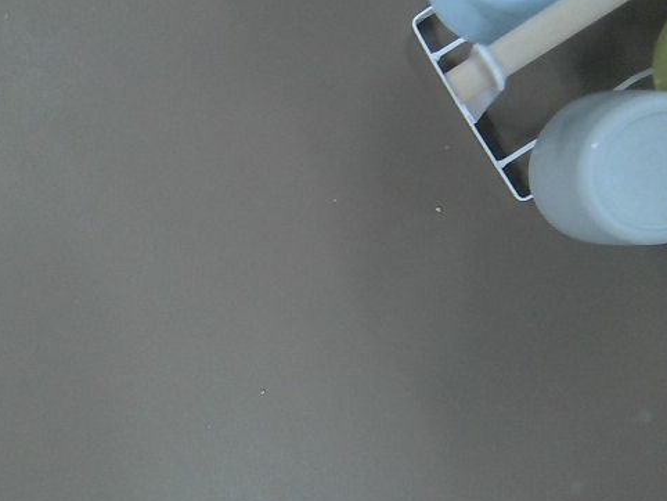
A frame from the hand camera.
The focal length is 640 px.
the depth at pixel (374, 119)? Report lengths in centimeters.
Close to 42.3 cm.
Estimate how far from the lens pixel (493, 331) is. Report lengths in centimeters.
Around 42.4 cm.
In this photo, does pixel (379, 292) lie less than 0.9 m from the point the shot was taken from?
yes
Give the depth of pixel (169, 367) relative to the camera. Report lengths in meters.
Pixel (169, 367) sits about 0.465 m away.
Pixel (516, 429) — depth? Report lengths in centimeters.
Close to 42.9 cm.
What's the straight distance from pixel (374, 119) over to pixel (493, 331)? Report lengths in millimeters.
Straight line: 158 mm.
